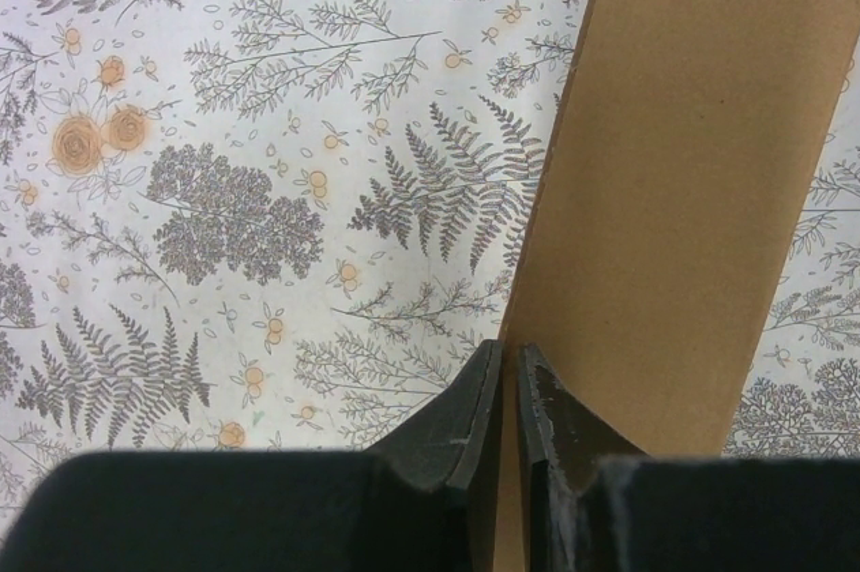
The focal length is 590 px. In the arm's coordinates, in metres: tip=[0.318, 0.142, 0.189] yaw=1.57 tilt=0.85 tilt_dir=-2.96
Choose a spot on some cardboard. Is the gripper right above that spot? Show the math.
Cardboard: pixel (721, 29)
Spot straight below the gripper: (510, 356)
Error right in the picture ≈ 0.051 m
Error up in the picture ≈ 0.080 m
Picture right, in the arm's axes = (cos(yaw), sin(yaw)) = (cos(1.57), sin(1.57)) = (0.001, 1.000)
Picture up, in the arm's axes = (-sin(yaw), cos(yaw)) = (-1.000, 0.001)
Move = error right * picture right + error up * picture up = 0.051 * (0.001, 1.000) + 0.080 * (-1.000, 0.001) = (-0.080, 0.051) m
Target = tip + move = (0.318, 0.142) + (-0.080, 0.051) = (0.238, 0.193) m
Length of the move = sqrt((-0.080)^2 + 0.051^2) = 0.095 m
Lined up (within 0.02 m)? 0.095 >= 0.02, so no
